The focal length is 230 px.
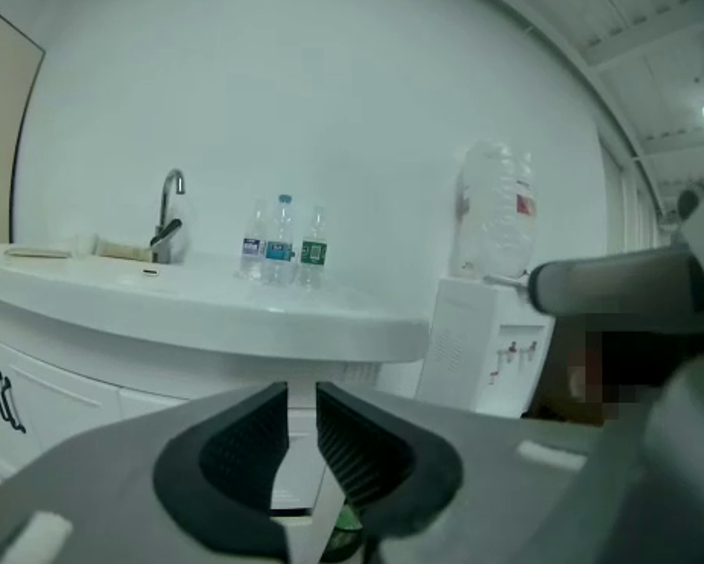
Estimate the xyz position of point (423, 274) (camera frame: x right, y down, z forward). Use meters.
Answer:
(0.261, -0.026, 0.842)

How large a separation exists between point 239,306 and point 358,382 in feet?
0.628

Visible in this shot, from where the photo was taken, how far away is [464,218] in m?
0.819

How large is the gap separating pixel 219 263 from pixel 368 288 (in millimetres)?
483

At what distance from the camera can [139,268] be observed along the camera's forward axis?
424mm

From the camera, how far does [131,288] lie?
0.531 ft

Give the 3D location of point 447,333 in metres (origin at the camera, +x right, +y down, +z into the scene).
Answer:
(0.344, 0.184, 0.815)

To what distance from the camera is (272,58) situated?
1.785 ft

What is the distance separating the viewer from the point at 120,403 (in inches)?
7.75

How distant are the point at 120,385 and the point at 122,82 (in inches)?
39.46

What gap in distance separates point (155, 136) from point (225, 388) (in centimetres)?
78.2

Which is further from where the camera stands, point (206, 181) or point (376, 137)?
point (376, 137)

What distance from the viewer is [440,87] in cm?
75.3

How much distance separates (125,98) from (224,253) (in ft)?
2.283

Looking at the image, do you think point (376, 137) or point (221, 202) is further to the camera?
point (376, 137)

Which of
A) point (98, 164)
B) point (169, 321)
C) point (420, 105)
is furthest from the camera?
point (420, 105)

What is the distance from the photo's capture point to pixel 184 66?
1.480 feet

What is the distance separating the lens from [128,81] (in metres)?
0.387

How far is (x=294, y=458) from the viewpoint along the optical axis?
291mm

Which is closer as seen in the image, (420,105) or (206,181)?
(206,181)

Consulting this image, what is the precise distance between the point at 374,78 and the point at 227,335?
3.084 ft

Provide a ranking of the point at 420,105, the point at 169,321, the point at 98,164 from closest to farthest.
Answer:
the point at 169,321
the point at 98,164
the point at 420,105

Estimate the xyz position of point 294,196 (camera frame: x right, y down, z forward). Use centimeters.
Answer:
(-16.9, -26.0, 65.0)
